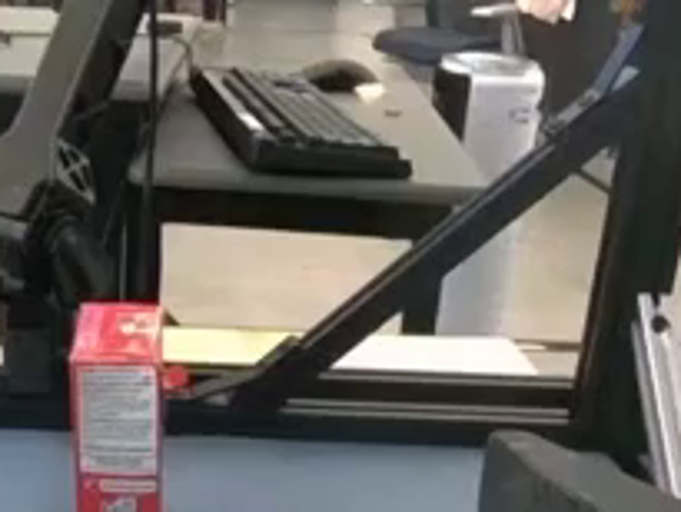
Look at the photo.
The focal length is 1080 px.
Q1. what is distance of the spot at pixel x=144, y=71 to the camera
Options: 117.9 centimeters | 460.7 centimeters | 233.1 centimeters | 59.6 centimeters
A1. 117.9 centimeters

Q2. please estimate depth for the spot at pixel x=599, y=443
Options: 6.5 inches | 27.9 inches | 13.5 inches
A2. 27.9 inches

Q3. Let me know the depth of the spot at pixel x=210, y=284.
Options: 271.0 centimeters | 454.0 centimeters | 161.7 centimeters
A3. 271.0 centimeters

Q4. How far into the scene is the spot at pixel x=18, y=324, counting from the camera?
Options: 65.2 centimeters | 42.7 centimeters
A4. 65.2 centimeters

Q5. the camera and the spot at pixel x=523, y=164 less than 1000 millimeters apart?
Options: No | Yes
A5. Yes

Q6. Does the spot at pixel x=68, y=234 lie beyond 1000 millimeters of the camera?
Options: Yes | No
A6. No

